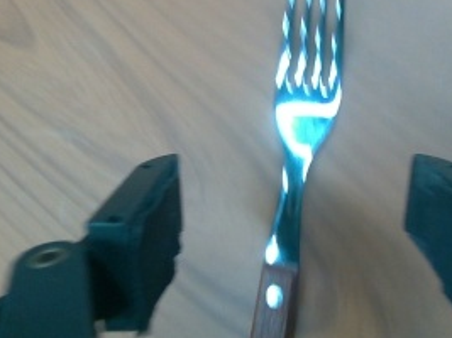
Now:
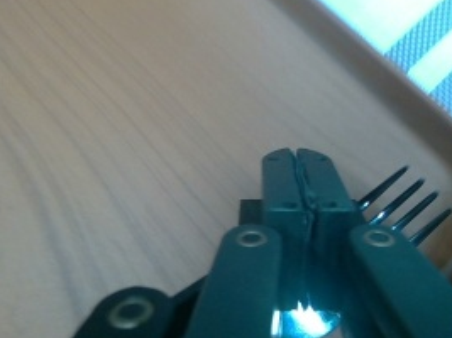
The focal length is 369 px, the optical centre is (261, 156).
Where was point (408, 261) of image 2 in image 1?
on the gripper
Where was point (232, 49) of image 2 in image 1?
out of view
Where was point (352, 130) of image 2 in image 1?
out of view
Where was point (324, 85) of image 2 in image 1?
out of view
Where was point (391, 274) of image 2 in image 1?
on the gripper
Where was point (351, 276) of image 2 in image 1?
on the gripper
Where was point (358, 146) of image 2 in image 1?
out of view
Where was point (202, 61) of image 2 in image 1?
out of view
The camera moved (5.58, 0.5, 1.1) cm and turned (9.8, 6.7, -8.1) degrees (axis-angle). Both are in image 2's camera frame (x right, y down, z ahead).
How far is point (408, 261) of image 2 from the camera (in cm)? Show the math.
In image 1: it moves with the camera, so can't triangulate
Estimated depth ≈ 6.3 cm
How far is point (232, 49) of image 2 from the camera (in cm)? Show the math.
In image 1: out of view, so can't triangulate
Estimated depth ≈ 14.4 cm
